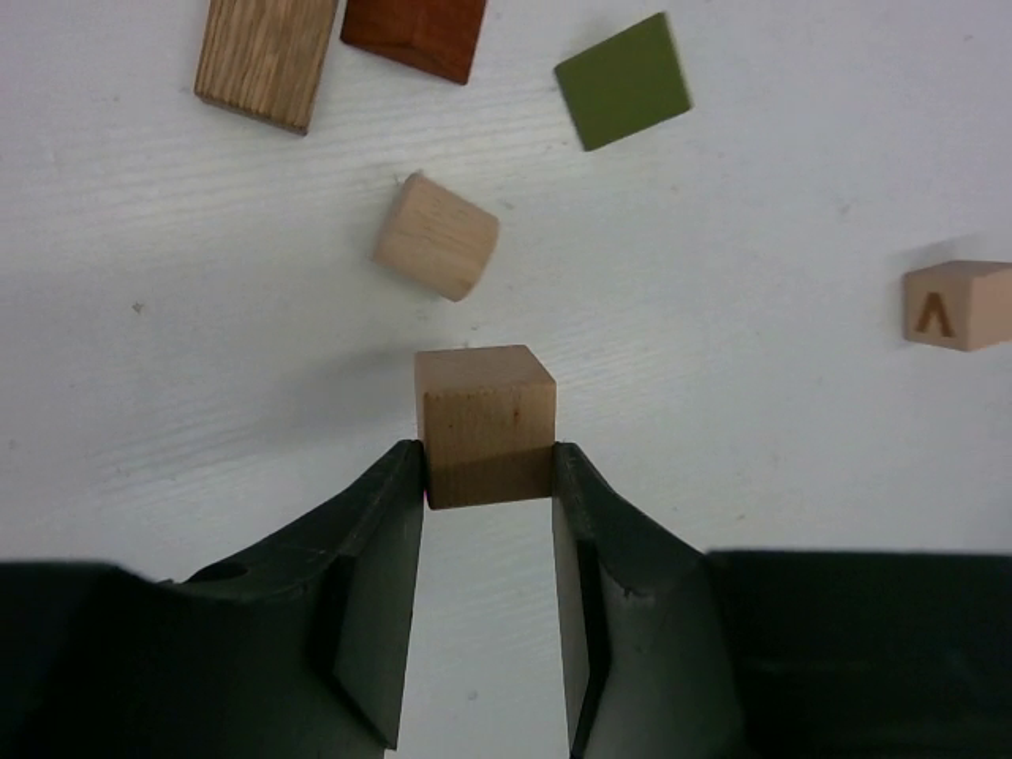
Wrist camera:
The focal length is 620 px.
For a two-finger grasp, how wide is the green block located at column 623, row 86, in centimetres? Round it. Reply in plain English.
To grasp the green block located at column 623, row 86, the gripper must open about 4 cm.
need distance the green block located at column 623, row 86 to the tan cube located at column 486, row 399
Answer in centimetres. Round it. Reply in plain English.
From the green block located at column 623, row 86 to the tan cube located at column 486, row 399 it is 12 cm.
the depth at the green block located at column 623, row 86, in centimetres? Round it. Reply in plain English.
The distance from the camera to the green block located at column 623, row 86 is 19 cm.
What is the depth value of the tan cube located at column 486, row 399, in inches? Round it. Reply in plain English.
The camera sees the tan cube located at column 486, row 399 at a depth of 5 in.
